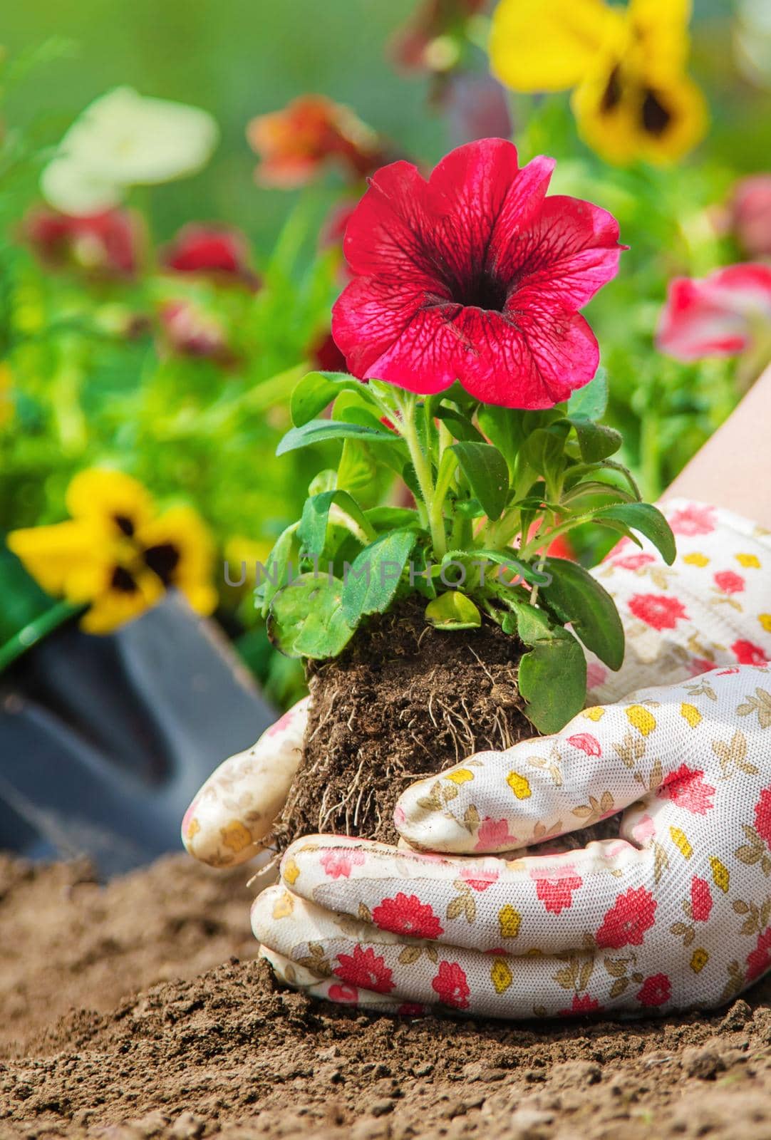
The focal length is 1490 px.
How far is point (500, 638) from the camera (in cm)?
32.8
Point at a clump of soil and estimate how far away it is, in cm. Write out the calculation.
Location: (400, 718)
Edges: (275, 830), (501, 630)
Size in pixels = √((501 - 275)² + (830 - 630)²) = 302 px
Actual size ≈ 6.6 cm
Depth = focal length × actual size / size in pixels = 1490 × 6.6 / 302 = 32.6 cm
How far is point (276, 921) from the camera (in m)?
0.318
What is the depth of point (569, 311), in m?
0.310
